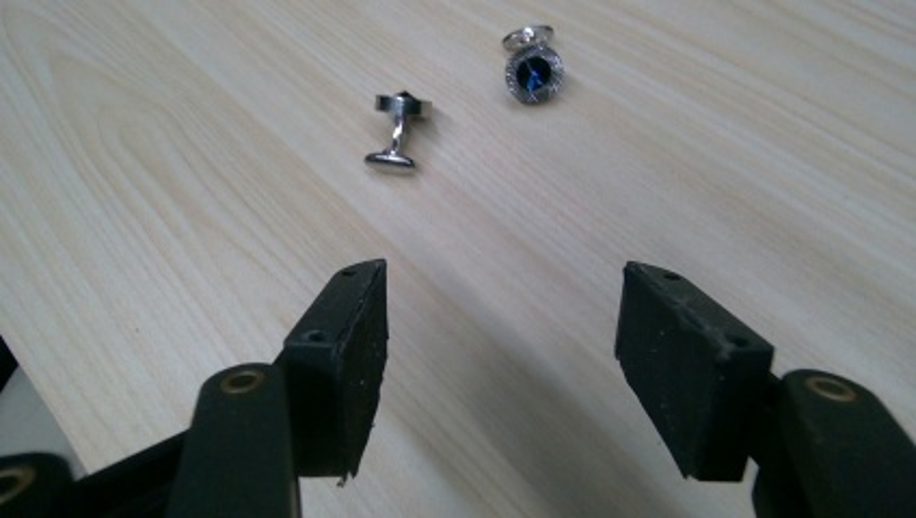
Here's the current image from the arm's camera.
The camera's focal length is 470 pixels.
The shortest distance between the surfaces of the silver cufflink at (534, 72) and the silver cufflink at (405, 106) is 2.6 cm.
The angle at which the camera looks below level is 71°.
